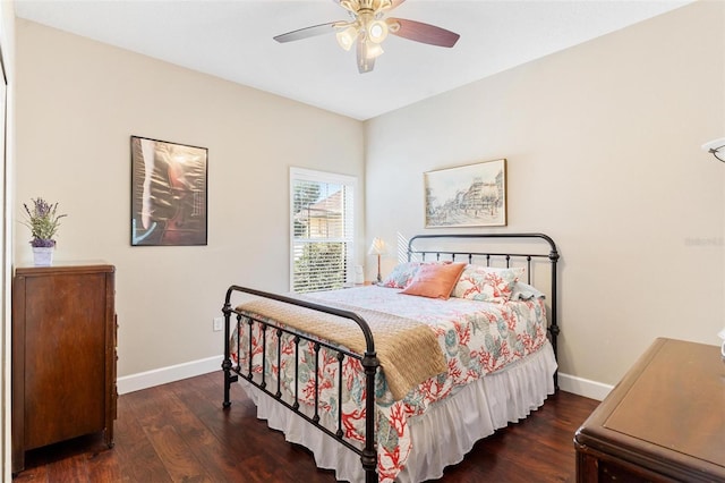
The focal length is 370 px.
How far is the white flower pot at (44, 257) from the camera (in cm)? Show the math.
Endpoints: (32, 250), (54, 250)
Physical size ≈ 12.9 cm
Size in the image = 54 − 32 = 22 px
Distance = focal length × physical size ÷ size in the image = 370 × 12.9 ÷ 22 = 217.0 cm
